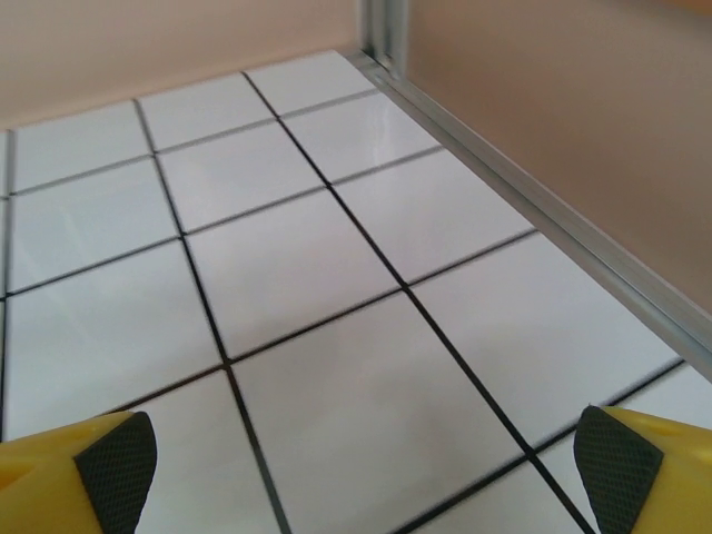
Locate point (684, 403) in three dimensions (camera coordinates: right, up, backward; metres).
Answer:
(0.146, -0.058, -0.192)

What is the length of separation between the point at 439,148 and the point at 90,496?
0.996 feet

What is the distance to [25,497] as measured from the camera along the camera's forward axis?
61 mm

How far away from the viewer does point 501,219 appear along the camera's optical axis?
274mm

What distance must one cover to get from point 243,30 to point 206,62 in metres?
0.047

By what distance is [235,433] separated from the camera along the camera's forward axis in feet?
0.623

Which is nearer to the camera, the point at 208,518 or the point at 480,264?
the point at 208,518

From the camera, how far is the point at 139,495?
89 mm

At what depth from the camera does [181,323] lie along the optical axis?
229 millimetres

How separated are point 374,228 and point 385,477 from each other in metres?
0.145

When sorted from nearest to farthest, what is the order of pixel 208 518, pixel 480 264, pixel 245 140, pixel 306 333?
pixel 208 518, pixel 306 333, pixel 480 264, pixel 245 140

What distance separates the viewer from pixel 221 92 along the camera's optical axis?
1.287 ft

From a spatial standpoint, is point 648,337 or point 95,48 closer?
point 648,337

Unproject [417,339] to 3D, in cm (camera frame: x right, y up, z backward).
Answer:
(3.1, -3.4, -21.8)

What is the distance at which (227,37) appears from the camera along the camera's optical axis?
41.7 centimetres

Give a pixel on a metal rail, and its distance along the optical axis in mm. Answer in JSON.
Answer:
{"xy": [534, 211], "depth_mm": 283}

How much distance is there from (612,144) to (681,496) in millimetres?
263

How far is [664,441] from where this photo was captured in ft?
0.237
